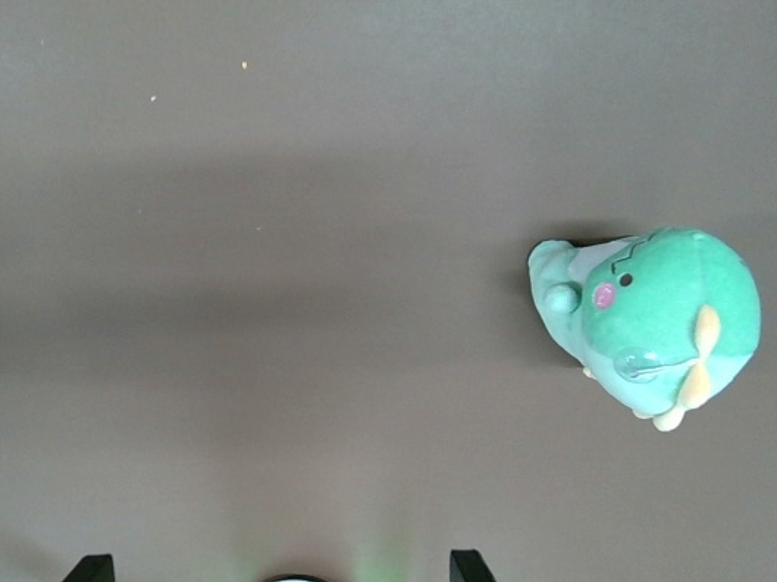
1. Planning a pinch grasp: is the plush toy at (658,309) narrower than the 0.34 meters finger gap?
Yes
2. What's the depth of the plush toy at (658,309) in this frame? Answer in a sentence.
Relative to the camera, the plush toy at (658,309) sits at a depth of 343 millimeters.
